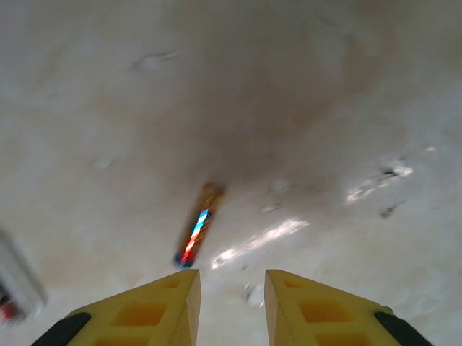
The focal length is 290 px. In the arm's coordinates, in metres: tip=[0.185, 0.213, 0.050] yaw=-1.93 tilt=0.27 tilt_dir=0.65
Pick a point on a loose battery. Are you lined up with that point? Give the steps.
Loose battery: pixel (196, 232)
Where the gripper would land: (251, 231)
Gap right in the image ≈ -0.026 m
Gap up in the image ≈ -0.003 m
Image right, in the arm's axes = (cos(yaw), sin(yaw)) = (cos(-1.93), sin(-1.93)) = (-0.352, -0.936)
Image up, in the arm's axes = (-sin(yaw), cos(yaw)) = (0.936, -0.352)
Move = gap right * image right + gap up * image up = -0.026 * (-0.352, -0.936) + (-0.003) * (0.936, -0.352) = (0.006, 0.025) m
Goal = tip + move = (0.185, 0.213) + (0.006, 0.025) = (0.191, 0.238) m
Length of the move = sqrt(0.006^2 + 0.025^2) = 0.026 m
Lined up (within 0.02 m)? 0.026 >= 0.02, so no
